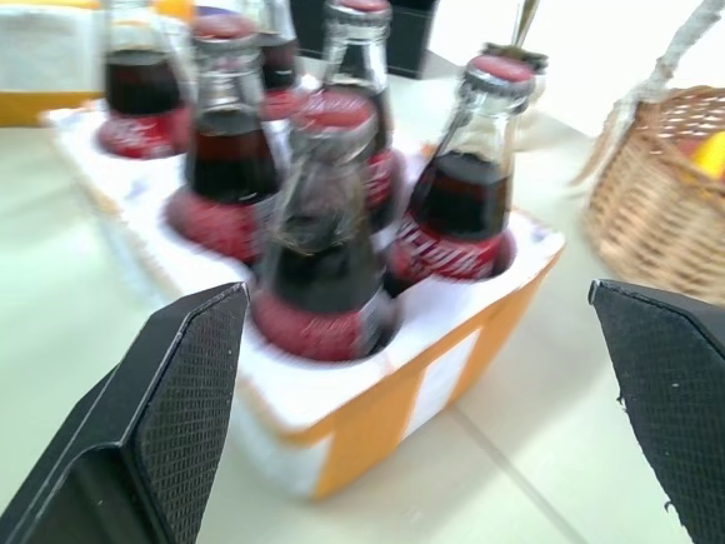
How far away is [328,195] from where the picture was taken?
6.44 inches

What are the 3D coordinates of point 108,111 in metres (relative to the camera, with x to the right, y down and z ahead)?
(-0.135, -0.085, 0.255)

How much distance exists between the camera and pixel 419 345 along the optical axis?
0.19 metres

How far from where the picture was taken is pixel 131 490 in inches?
2.30

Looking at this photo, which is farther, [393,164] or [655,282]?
[655,282]

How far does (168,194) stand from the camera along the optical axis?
0.24 m

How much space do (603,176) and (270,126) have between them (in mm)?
301

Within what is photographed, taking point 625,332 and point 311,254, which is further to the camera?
point 311,254

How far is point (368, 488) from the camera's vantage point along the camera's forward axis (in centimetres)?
24.7

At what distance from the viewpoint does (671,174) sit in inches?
13.12

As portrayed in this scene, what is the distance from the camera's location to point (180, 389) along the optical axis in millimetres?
67

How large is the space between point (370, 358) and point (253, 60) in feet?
0.41

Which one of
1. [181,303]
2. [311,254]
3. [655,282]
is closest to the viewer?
[181,303]

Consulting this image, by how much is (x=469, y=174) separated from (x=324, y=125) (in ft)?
0.24

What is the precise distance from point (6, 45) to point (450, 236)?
0.41 m

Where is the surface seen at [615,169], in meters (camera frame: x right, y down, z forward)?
(0.196, -0.080, 0.388)

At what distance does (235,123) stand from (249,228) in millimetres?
45

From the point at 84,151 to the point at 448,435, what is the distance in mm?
250

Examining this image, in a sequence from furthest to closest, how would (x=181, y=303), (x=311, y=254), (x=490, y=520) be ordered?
1. (x=490, y=520)
2. (x=311, y=254)
3. (x=181, y=303)

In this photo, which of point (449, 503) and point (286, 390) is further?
point (449, 503)

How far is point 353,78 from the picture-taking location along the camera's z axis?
237mm

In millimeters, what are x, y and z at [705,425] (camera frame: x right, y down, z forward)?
(48, 21, 70)

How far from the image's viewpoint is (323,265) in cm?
16.9
